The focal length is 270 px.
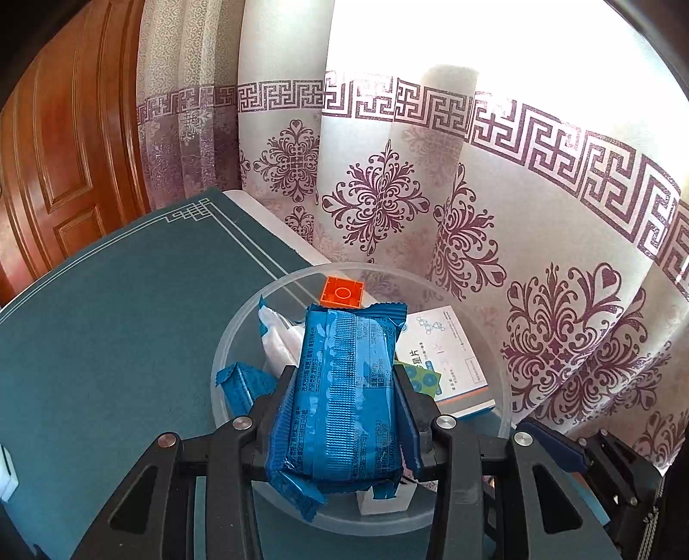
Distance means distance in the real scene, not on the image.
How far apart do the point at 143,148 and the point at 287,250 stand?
465 mm

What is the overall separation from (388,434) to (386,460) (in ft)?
0.034

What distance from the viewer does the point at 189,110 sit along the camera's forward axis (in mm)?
300

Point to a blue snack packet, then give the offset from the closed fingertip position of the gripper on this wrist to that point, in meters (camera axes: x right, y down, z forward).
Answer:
(349,340), offset (0.001, -0.018, -0.013)

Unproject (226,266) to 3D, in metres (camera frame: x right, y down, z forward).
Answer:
(-0.137, -0.041, 0.279)

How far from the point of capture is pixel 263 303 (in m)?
0.171

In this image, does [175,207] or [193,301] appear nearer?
[193,301]

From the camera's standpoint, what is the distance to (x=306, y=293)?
0.786ft

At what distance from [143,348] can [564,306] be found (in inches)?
13.24

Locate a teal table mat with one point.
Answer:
[108,323]

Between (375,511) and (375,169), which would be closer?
(375,511)

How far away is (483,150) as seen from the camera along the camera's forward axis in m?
0.158

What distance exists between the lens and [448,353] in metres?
0.196

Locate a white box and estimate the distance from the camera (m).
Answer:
[444,353], 0.196 m

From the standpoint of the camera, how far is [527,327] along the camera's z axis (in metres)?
0.165

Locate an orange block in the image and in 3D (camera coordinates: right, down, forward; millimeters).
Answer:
[342, 292], at (-3, -8, 212)

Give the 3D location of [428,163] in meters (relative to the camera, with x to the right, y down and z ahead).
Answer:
(0.091, -0.156, 0.258)

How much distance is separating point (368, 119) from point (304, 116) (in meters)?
0.196

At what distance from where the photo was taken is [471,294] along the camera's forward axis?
22.6 centimetres

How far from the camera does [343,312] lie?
5.05 inches

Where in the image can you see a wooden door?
[65,151]

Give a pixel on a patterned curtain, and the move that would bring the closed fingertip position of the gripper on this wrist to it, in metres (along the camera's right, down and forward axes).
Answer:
(474, 194), offset (0.102, -0.121, 0.052)

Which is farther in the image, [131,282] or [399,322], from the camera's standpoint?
[131,282]
